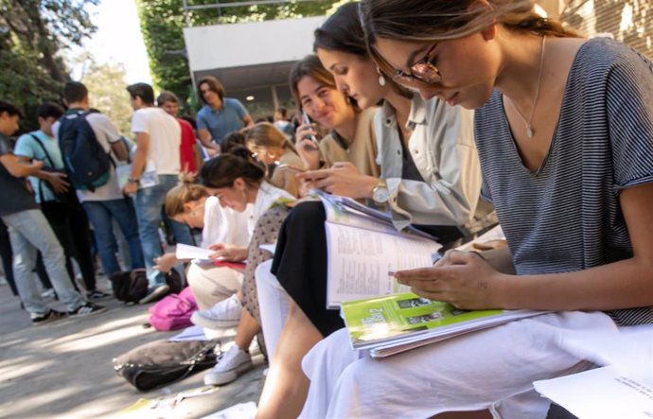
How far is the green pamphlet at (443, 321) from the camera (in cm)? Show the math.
Endpoints: (351, 342), (541, 312)
Actual span ≈ 37.6 cm
Span in the image = sqrt((541 - 351)^2 + (342 - 312)^2) = 192 px
Focal length ≈ 520 px
Distance = focal length * actual span / span in the image = 520 * 37.6 / 192 = 101.8 cm
